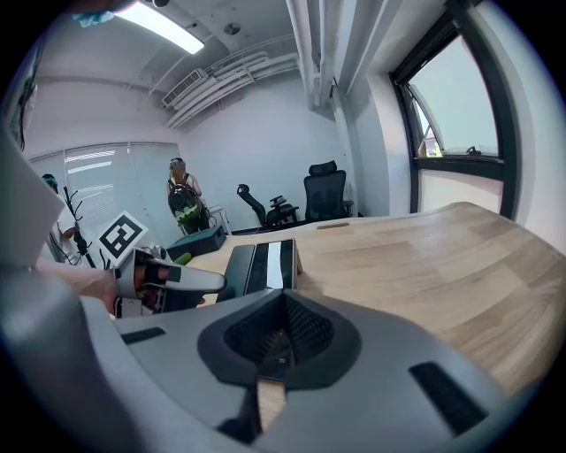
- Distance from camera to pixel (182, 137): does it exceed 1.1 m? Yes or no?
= Yes.
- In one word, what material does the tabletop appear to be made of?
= Wood
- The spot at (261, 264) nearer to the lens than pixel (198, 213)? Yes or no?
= Yes.
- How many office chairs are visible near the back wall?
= There are two office chairs near the back wall.
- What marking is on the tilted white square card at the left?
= A black square fiducial-style pattern
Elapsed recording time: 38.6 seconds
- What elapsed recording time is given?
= The elapsed recording time is 38.6 seconds.
